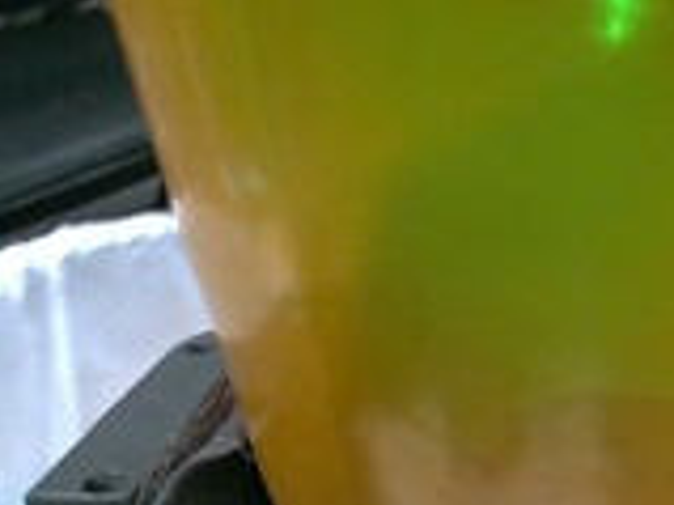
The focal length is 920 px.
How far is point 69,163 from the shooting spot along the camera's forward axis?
1232 mm

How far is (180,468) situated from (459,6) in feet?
0.170

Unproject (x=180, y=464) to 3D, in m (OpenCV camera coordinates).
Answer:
(-0.012, 0.018, 0.078)

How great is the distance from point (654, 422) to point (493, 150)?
0.018m

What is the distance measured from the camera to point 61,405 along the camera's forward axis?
1.036ft

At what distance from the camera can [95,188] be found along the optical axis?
4.121ft

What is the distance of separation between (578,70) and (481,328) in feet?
0.047

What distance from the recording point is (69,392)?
0.316m

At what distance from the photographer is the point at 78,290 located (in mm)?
305

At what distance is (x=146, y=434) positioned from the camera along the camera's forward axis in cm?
8.2

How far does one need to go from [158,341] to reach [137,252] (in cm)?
3.2

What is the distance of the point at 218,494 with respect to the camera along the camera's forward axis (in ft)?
0.267

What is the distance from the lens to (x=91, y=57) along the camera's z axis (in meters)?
1.420

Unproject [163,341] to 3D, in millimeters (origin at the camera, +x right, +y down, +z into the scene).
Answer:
(-56, 30, 320)

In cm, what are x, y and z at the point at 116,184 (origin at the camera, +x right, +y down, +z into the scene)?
(-27.2, -8.3, 126.6)

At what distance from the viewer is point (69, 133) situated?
1.269 m

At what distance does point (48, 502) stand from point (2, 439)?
0.254 m
